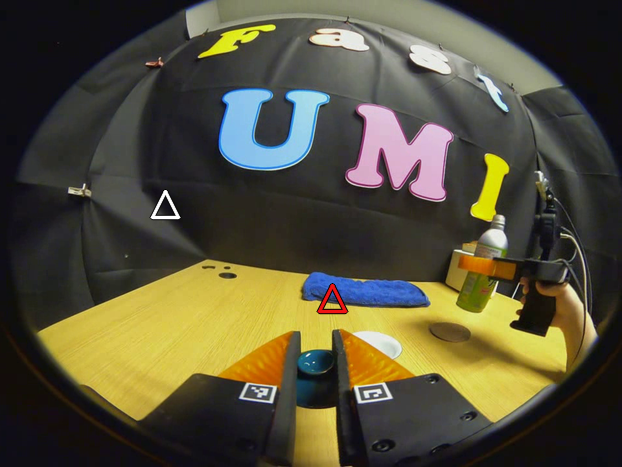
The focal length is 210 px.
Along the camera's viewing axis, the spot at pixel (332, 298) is 49.4 cm out.
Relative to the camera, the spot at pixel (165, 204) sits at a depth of 59.2 cm.
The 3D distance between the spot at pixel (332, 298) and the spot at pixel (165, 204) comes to 63.9 cm.
